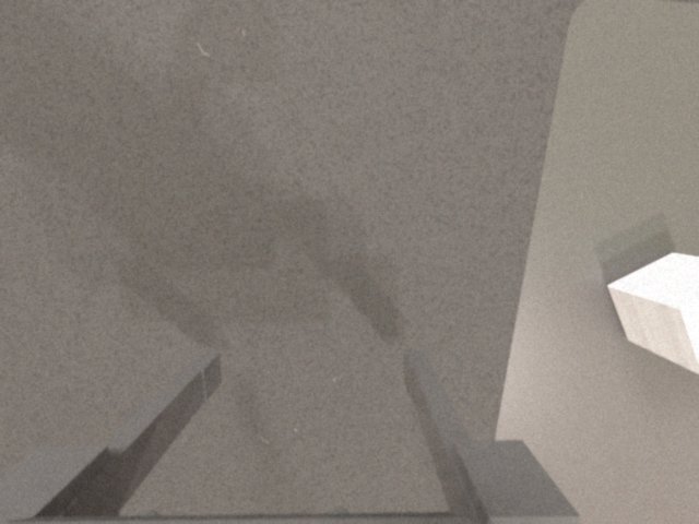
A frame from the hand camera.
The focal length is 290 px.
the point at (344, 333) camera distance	16 cm
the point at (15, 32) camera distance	13 cm
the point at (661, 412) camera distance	17 cm
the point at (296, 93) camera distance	13 cm
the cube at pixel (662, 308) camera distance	13 cm
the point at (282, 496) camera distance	18 cm
